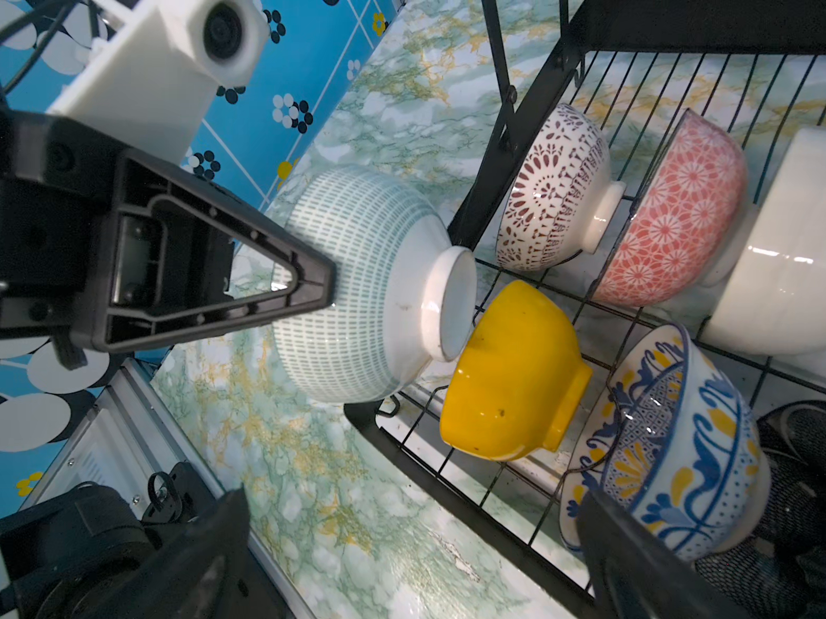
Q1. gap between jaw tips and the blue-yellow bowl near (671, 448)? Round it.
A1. That's about 11 cm.

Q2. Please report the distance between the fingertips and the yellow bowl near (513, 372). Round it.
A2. My estimate: 11 cm.

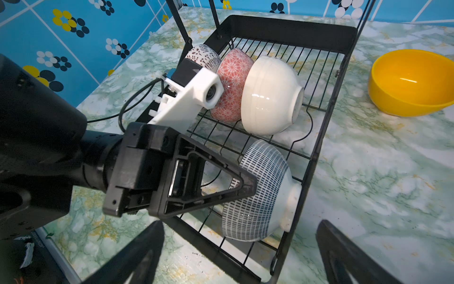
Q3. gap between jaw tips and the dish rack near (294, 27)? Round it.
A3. That's about 38 cm.

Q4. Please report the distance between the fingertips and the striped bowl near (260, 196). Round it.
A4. My estimate: 6 cm.

